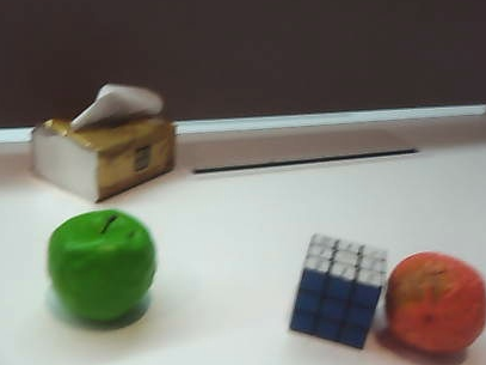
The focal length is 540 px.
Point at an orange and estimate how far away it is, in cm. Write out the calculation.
Position in the image: (437, 302)
Edge pixels: (437, 253), (437, 352)
Size in pixels = 352 - 253 = 99 px
Physical size ≈ 7.1 cm
Depth = focal length * physical size / size in pixels = 540 * 7.1 / 99 = 38.7 cm
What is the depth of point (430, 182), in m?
0.709
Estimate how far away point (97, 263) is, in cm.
36.7
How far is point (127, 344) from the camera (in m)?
0.389
